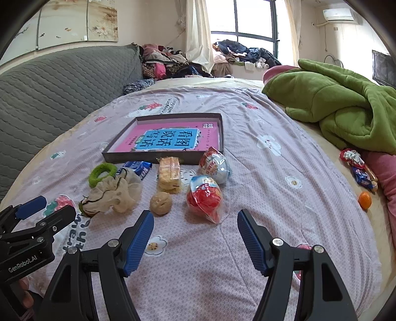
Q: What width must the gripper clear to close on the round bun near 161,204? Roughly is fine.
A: roughly 3 cm
